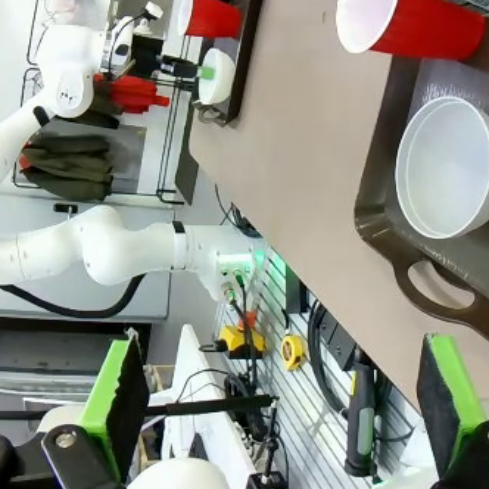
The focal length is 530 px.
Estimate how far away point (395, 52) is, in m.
0.440
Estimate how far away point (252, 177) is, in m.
0.925
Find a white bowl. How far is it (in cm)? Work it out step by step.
Pixel: (454, 156)
Edges: (452, 97), (452, 236)
Span in the image = 236 - 97 = 139 px
Actual span ≈ 11.3 cm
Distance from the camera = focal length * actual span / span in the image = 530 * 11.3 / 139 = 43.1 cm
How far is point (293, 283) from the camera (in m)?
1.031
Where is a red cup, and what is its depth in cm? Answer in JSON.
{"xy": [205, 16], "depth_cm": 100.1}
